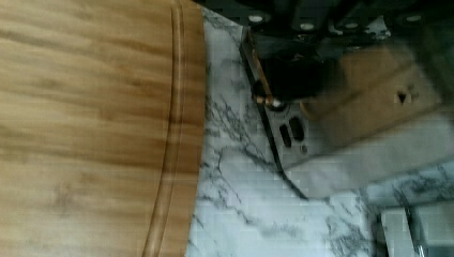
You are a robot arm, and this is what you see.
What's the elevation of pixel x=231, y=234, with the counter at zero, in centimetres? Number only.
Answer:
0.0
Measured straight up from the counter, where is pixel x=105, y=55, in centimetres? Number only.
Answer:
1.9
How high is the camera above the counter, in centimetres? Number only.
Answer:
24.3
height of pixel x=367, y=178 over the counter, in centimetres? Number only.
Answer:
9.3
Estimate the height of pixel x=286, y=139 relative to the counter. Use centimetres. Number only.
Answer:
4.6
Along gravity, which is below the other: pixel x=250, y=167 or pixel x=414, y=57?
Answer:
pixel x=250, y=167
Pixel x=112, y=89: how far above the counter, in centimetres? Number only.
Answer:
1.8
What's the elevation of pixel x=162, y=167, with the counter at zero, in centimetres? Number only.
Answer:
1.8
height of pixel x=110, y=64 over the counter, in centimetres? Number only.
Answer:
1.9
